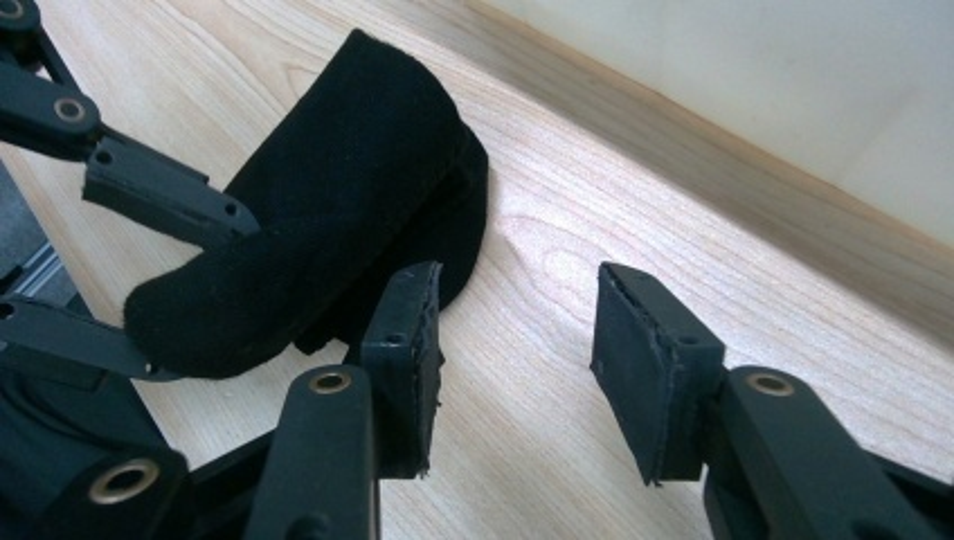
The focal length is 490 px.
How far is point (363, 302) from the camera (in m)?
0.15
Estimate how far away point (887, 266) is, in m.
0.13
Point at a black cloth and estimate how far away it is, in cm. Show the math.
Pixel: (358, 185)
Opposite edges: (223, 377), (453, 106)
Size in the image = √((453 − 223)² + (377 − 106)²) = 355 px
Actual size ≈ 9.1 cm
Distance from the camera = focal length × actual size / size in the image = 490 × 9.1 / 355 = 12.6 cm
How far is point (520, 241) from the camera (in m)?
0.16
